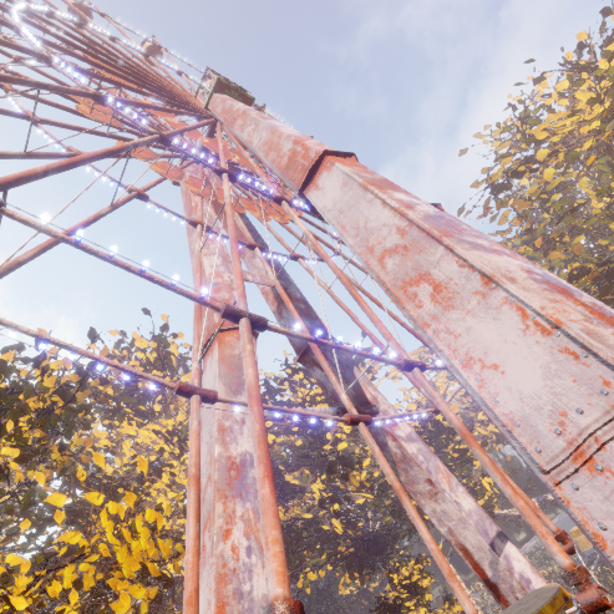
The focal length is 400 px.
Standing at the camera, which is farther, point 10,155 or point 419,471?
point 419,471

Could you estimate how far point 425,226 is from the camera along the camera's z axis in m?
5.68

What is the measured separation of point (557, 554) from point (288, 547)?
30.7 meters

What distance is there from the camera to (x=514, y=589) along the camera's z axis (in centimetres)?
1237

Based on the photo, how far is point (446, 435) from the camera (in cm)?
4234

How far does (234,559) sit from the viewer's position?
24.2 feet

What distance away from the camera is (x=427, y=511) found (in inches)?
530

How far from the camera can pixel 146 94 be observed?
15.6 metres

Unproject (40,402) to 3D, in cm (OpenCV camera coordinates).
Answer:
(-991, 355, 1385)

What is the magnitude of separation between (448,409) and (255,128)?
10.5 metres

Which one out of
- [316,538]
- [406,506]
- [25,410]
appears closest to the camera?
[406,506]

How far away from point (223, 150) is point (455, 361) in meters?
13.3

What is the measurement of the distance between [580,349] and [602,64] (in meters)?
34.5

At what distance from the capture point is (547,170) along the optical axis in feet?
94.8

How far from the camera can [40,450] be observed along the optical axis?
1476cm

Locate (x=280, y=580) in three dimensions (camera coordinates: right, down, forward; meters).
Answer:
(-0.25, 2.45, 3.51)

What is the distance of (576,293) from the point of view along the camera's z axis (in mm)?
4318

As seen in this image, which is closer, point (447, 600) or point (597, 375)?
point (597, 375)

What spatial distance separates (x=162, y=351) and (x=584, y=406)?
1666 inches

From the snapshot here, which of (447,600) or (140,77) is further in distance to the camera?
(447,600)

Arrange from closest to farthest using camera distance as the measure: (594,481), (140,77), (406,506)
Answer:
1. (594,481)
2. (406,506)
3. (140,77)

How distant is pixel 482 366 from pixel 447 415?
4.50m

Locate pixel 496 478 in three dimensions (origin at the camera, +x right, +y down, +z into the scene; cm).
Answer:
(332, 306, 740)
